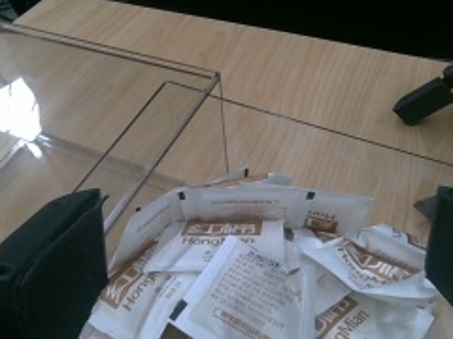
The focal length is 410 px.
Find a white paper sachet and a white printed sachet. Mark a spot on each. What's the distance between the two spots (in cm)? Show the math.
White paper sachet: pixel (185, 255), depth ≈ 20.5 cm
White printed sachet: pixel (265, 200), depth ≈ 21.7 cm
Difference across the image ≈ 4.9 cm
Depth difference = 21.7 - 20.5 = 1.2 cm
Total distance = √(difference across the image² + depth difference²) = √(4.9² + 1.2²) = 5.0 cm
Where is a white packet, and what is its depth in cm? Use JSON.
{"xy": [246, 307], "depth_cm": 17.2}
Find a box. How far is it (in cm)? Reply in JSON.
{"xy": [10, 115], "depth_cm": 33.6}
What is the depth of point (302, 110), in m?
0.351
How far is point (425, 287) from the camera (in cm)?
16.8
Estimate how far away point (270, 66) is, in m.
0.391
